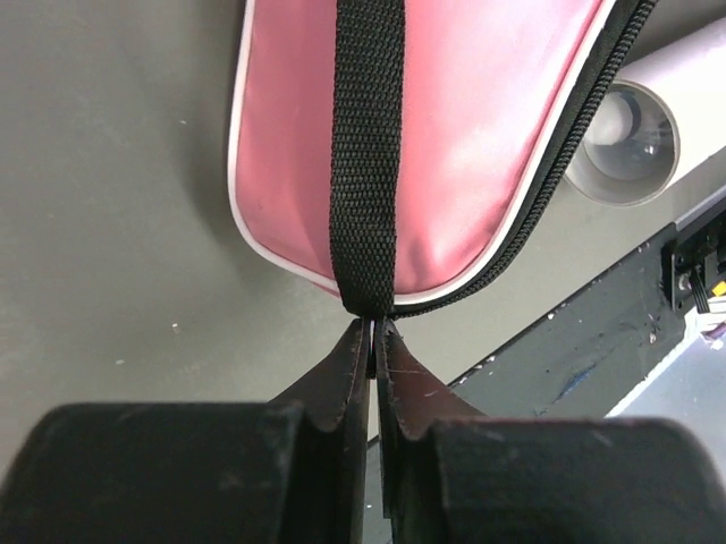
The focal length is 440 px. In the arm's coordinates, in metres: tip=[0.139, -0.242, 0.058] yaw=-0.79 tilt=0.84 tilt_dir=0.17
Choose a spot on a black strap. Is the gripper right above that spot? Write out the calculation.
Black strap: at (369, 25)
Going straight down, the gripper lands at: (312, 298)
Offset right in the image ≈ -0.012 m (measured in the arm's xy plane; from this camera angle, the point appears right of the landing spot)
Offset up in the image ≈ 0.088 m
Image right, in the arm's axes = (cos(yaw), sin(yaw)) = (cos(-0.79), sin(-0.79)) = (0.704, -0.710)
Image up, in the arm's axes = (-sin(yaw), cos(yaw)) = (0.710, 0.704)
Move = offset right × image right + offset up × image up = -0.012 × (0.704, -0.710) + 0.088 × (0.710, 0.704) = (0.054, 0.070) m
New position = tip + move = (0.139, -0.242) + (0.054, 0.070) = (0.193, -0.172) m
Distance to move = √(0.054² + 0.070²) = 0.088 m
Lined up (within 0.02 m)? 0.088 ≥ 0.02, so no
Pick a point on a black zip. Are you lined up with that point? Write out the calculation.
Black zip: at (633, 25)
Going straight down, the gripper lands at: (312, 298)
Offset right in the image ≈ 0.046 m
Offset up in the image ≈ 0.089 m
Image right, in the arm's axes = (cos(yaw), sin(yaw)) = (cos(-0.79), sin(-0.79)) = (0.704, -0.710)
Image up, in the arm's axes = (-sin(yaw), cos(yaw)) = (0.710, 0.704)
Move = offset right × image right + offset up × image up = 0.046 × (0.704, -0.710) + 0.089 × (0.710, 0.704) = (0.096, 0.030) m
New position = tip + move = (0.139, -0.242) + (0.096, 0.030) = (0.235, -0.212) m
Distance to move = √(0.096² + 0.030²) = 0.101 m
Lined up (within 0.02 m)? 0.101 ≥ 0.02, so no
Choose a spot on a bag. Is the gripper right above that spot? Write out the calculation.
Bag: at (406, 133)
Going straight down, the gripper lands at: (312, 298)
Offset right in the image ≈ -0.005 m (measured in the arm's xy plane; from this camera angle, the point appears right of the landing spot)
Offset up in the image ≈ 0.061 m
Image right, in the arm's axes = (cos(yaw), sin(yaw)) = (cos(-0.79), sin(-0.79)) = (0.704, -0.710)
Image up, in the arm's axes = (-sin(yaw), cos(yaw)) = (0.710, 0.704)
Move = offset right × image right + offset up × image up = -0.005 × (0.704, -0.710) + 0.061 × (0.710, 0.704) = (0.040, 0.046) m
New position = tip + move = (0.139, -0.242) + (0.040, 0.046) = (0.179, -0.196) m
Distance to move = √(0.040² + 0.046²) = 0.061 m
Lined up (within 0.02 m)? 0.061 ≥ 0.02, so no
